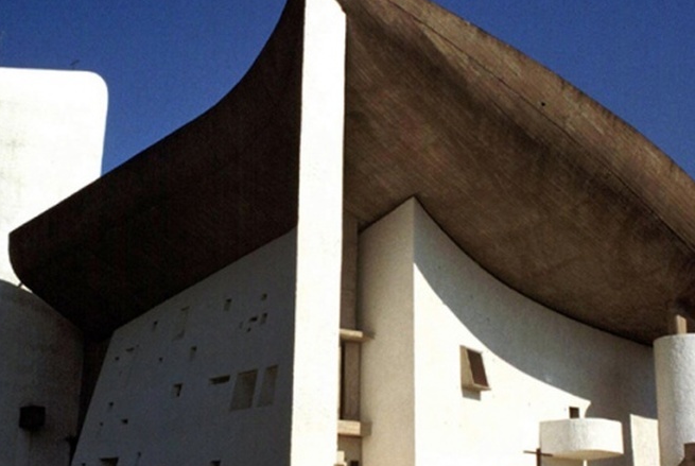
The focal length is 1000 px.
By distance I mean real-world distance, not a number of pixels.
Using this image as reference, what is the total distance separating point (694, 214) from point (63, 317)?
1762cm

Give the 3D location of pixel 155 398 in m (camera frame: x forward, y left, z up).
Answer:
(22.41, 4.28, -3.69)

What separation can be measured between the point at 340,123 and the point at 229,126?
3.59m

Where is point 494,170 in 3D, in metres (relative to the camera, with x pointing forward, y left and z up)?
(18.43, -2.72, 1.15)

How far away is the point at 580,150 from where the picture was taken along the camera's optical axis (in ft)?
59.9

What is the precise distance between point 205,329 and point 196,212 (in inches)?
97.5

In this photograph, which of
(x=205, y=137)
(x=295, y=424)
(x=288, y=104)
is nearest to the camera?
(x=295, y=424)

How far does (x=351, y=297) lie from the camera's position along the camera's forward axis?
65.3 ft

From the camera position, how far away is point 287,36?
51.7 feet

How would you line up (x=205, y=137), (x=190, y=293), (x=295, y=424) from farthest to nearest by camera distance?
1. (x=190, y=293)
2. (x=205, y=137)
3. (x=295, y=424)

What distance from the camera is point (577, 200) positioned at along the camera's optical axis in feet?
63.0

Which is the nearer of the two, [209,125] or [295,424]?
[295,424]

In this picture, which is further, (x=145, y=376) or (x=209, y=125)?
(x=145, y=376)

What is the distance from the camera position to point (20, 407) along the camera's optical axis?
27506 mm

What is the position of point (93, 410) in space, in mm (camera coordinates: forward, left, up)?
(26245, 6622, -4625)

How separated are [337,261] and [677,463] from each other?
403 inches

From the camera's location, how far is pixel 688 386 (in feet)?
69.4

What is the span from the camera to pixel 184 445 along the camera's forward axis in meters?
19.9

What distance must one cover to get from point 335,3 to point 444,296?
22.1 ft

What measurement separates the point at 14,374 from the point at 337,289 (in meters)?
16.0

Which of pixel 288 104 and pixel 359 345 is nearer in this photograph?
pixel 288 104

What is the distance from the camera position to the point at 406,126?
57.4 ft

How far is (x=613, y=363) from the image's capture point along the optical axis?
78.8 feet
